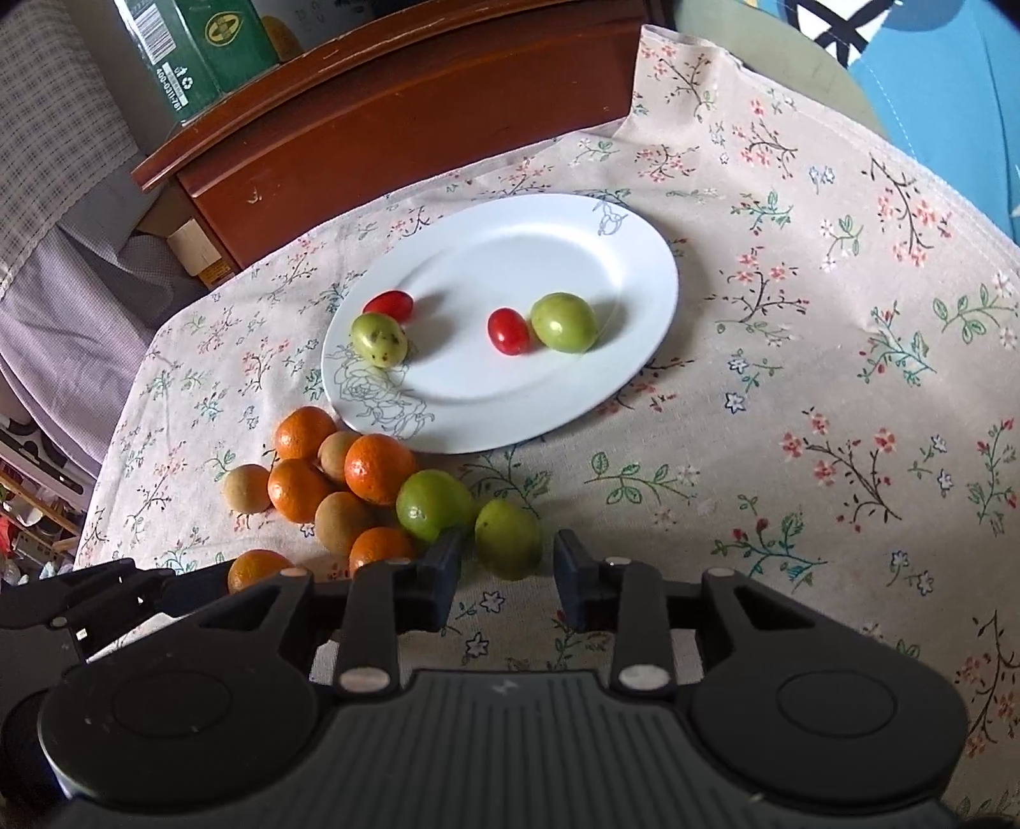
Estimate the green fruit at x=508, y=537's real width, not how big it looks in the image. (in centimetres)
2.4 centimetres

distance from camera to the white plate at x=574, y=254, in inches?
10.6 inches

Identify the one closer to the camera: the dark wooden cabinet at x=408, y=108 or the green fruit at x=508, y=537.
the green fruit

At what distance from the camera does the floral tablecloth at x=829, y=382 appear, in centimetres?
17.6 centimetres

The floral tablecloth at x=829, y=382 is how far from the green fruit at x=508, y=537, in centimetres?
15.8 centimetres

